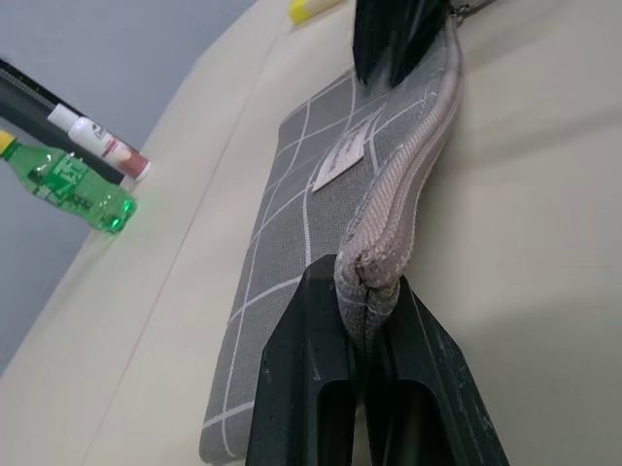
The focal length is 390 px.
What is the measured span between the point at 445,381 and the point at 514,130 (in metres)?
0.11

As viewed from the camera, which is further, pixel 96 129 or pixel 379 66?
pixel 96 129

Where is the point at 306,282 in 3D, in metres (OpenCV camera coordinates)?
(-0.001, 0.009, 0.074)

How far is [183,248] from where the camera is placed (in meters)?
0.32

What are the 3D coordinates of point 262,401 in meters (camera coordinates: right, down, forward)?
(-0.008, 0.026, 0.060)

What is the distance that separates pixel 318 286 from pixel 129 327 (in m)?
0.28

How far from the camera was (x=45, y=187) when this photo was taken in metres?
0.45

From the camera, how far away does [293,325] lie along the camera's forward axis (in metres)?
0.07

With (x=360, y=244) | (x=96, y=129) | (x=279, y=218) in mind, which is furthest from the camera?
(x=96, y=129)

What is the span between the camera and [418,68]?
0.16 m

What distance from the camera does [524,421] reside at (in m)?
0.09

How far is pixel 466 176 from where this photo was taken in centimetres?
14.2

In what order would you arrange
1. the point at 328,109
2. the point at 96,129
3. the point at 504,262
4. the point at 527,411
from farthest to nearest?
the point at 96,129 > the point at 328,109 > the point at 504,262 > the point at 527,411

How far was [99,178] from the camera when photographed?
49.4 cm

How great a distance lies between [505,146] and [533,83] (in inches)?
1.21

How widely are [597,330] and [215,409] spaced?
11.9 cm

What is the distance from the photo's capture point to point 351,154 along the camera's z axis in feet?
0.49

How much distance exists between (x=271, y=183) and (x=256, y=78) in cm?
28.0

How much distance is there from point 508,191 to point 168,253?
286mm

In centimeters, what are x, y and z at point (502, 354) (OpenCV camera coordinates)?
(5.0, 3.2, 10.0)

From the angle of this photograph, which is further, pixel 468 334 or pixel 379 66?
pixel 379 66

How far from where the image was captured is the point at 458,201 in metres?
0.14

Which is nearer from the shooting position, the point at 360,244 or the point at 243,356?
the point at 360,244
